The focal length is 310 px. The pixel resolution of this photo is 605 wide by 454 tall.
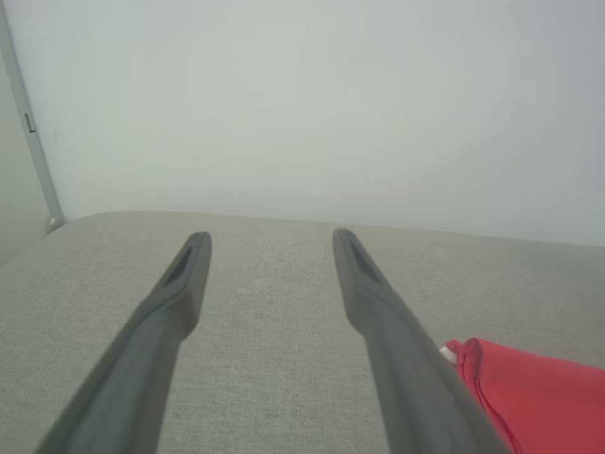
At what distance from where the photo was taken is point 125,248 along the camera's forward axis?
1.310 feet

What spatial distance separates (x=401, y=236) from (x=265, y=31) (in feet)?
1.377

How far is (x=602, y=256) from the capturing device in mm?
499

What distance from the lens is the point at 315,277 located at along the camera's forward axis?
0.370 m

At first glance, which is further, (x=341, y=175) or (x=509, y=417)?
(x=341, y=175)

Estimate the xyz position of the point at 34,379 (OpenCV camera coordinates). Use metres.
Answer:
(-0.214, 0.123, 0.231)

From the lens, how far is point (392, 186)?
2.155ft

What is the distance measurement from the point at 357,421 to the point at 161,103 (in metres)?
0.607

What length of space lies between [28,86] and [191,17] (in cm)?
36.6

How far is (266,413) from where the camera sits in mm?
231

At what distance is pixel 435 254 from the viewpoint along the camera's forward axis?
1.462ft

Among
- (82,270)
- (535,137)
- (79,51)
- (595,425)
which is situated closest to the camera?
(595,425)

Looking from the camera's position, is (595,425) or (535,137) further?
(535,137)

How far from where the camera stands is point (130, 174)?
655 mm

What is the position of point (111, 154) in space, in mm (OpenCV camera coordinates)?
(-409, -156, 631)

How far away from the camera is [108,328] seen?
0.916 ft

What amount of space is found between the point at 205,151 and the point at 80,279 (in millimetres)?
365

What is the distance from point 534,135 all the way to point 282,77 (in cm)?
50.3

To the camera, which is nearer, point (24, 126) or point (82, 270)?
point (82, 270)

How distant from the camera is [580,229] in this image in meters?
0.710

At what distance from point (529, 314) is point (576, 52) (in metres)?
0.504

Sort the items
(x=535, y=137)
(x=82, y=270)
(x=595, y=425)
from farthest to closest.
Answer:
(x=535, y=137)
(x=82, y=270)
(x=595, y=425)

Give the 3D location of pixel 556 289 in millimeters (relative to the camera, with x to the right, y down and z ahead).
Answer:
(318, 78, 393)
